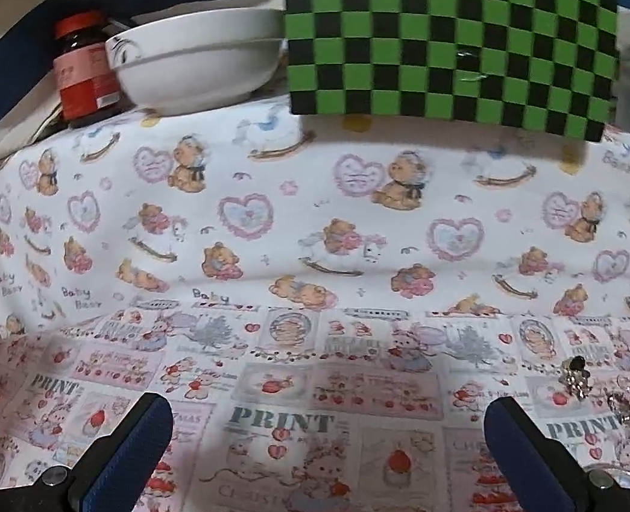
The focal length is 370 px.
the dark red jar seen at column 83, row 70 camera range = 9.0 inches.
the green checkered board seen at column 448, row 32 camera range = 5.5 inches.
the jewelry seen at column 577, row 376 camera range = 7.3 inches.
the spot at column 103, row 243 camera range = 9.9 inches.
the white bowl seen at column 201, row 63 camera range = 7.0 inches.
